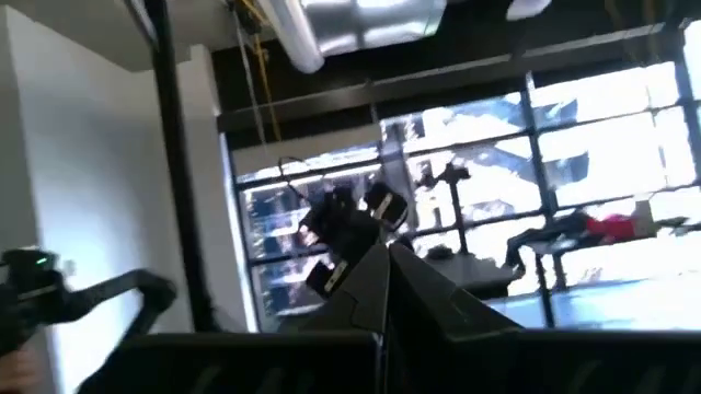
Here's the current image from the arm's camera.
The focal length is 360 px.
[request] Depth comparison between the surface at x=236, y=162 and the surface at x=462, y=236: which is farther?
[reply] The surface at x=236, y=162
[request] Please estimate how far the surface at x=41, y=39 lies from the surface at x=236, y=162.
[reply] 182 cm
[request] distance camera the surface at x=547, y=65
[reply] 350 cm
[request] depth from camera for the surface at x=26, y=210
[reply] 256 cm
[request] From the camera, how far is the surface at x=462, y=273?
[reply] 119 cm
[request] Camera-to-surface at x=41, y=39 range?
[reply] 286 cm
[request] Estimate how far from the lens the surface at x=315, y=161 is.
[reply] 371 cm
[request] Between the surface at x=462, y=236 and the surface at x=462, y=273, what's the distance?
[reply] 46 cm
